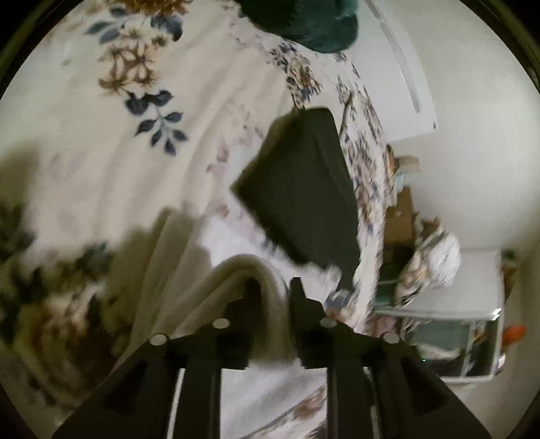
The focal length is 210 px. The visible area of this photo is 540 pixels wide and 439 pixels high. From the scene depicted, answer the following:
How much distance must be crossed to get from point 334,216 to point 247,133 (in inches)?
7.72

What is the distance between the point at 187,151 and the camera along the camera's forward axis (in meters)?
0.178

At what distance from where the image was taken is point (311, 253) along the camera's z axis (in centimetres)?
29.2

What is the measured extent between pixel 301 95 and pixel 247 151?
222 millimetres

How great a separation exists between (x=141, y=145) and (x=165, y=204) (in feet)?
0.189

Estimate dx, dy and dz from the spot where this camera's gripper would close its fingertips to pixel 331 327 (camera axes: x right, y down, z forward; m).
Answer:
(0.024, 0.005, -0.058)

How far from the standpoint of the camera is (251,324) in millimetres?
75

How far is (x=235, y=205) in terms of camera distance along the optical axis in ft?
0.729

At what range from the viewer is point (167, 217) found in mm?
163

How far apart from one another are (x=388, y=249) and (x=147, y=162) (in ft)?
7.226

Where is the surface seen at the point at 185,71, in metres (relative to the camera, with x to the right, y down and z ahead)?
(-0.096, -0.174, 0.164)

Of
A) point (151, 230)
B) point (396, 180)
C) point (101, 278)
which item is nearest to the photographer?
point (101, 278)

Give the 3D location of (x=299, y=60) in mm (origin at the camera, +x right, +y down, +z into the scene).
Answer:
(62, -384, 356)

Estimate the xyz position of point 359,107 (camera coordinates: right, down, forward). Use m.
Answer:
(0.387, -0.529, 0.736)

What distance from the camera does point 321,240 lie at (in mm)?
311

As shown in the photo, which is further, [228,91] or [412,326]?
[412,326]

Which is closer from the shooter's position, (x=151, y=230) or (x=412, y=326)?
(x=151, y=230)

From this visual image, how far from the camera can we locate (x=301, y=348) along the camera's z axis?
70 mm

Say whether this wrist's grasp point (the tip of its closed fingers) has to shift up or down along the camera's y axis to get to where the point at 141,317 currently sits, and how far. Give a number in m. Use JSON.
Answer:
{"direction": "down", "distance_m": 0.039}

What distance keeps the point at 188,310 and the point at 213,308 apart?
0.018 m

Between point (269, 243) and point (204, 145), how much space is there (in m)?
0.141

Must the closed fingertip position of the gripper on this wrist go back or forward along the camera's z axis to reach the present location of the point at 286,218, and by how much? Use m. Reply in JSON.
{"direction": "forward", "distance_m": 0.128}

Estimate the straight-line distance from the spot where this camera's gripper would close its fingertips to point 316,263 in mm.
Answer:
187

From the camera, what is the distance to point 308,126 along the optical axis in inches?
11.46

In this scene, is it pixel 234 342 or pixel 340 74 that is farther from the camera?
pixel 340 74

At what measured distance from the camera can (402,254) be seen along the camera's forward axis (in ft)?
5.629

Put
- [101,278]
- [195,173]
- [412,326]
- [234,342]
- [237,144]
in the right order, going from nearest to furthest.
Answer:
[234,342] → [101,278] → [195,173] → [237,144] → [412,326]
